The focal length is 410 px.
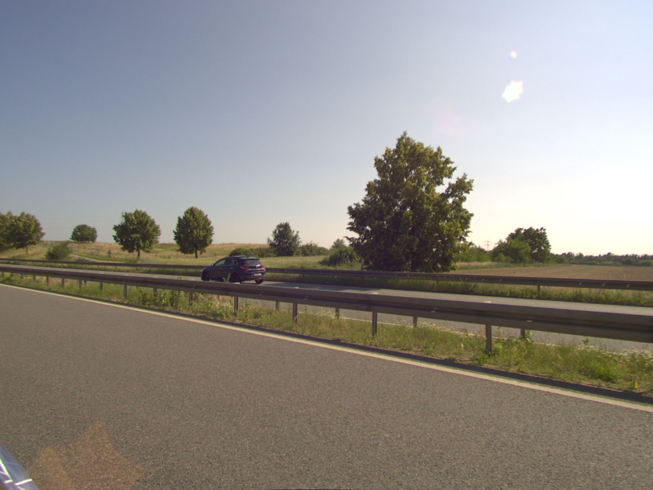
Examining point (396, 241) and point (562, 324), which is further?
point (396, 241)

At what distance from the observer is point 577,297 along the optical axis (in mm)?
14317

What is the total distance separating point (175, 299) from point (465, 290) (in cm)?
1120

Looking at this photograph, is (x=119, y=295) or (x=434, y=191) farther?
(x=434, y=191)

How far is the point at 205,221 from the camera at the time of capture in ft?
227

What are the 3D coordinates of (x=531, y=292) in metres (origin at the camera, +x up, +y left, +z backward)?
(-1.75, -7.76, -15.64)

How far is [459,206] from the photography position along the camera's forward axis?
72.8 ft

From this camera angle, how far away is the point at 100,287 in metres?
15.8

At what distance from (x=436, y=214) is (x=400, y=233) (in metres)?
2.24

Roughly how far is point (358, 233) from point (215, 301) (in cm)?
1314

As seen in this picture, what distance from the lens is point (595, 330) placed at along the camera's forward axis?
4929mm

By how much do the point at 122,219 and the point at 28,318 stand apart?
5475 centimetres

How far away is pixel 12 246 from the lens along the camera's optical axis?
6817 centimetres

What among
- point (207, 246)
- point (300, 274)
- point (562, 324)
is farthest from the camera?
point (207, 246)

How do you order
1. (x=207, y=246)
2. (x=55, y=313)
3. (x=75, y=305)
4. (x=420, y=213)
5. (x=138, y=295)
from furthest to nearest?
(x=207, y=246) > (x=420, y=213) > (x=138, y=295) > (x=75, y=305) > (x=55, y=313)

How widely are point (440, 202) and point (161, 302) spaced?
14979 millimetres

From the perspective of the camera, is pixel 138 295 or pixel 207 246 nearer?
pixel 138 295

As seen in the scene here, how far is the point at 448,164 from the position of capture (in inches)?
886

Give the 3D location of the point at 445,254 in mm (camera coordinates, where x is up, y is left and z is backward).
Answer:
(-492, -6300, -21838)

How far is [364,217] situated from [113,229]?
1911 inches

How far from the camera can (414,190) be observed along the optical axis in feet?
68.0

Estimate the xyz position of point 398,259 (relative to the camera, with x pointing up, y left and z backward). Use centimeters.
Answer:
(-69, -370, -2086)

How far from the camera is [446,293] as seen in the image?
17080 millimetres
